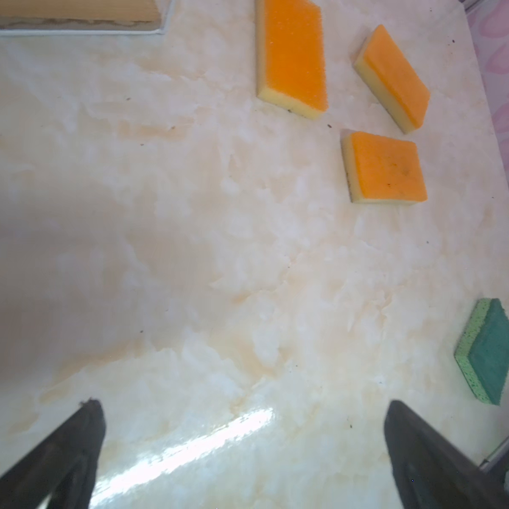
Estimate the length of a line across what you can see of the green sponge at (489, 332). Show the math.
Real span ~ 12.6 cm
Edges: (473, 392), (499, 300)
Span in the image = sqrt((499 - 473)**2 + (392 - 300)**2) = 96 px
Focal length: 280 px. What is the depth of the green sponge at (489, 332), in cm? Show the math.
Distance = focal length * real span / span in the image = 280 * 12.6 / 96 = 36.8 cm
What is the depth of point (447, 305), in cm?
36.6
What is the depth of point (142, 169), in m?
0.202
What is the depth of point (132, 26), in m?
0.205
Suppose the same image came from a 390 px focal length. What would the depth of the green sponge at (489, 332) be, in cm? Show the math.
Distance = focal length * real span / span in the image = 390 * 12.6 / 96 = 51.2 cm
